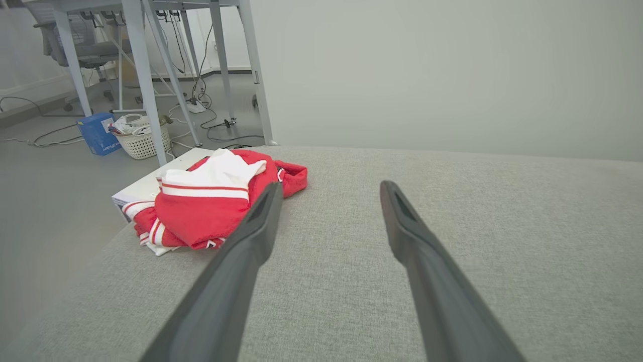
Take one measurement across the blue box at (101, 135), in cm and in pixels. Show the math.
True size ≈ 20.8 cm
Opposite edges: (93, 114), (108, 153)
Apparent size = √((108 − 93)² + (153 − 114)²) = 42 px
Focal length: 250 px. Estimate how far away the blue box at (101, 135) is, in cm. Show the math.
Distance from the camera = focal length × true size / apparent size = 250 × 20.8 / 42 = 123.8 cm
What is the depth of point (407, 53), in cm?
55.2
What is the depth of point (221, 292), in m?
0.060
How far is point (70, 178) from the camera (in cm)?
112.6
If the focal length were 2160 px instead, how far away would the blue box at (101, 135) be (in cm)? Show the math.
Distance from the camera = focal length × true size / apparent size = 2160 × 20.8 / 42 = 1069.7 cm
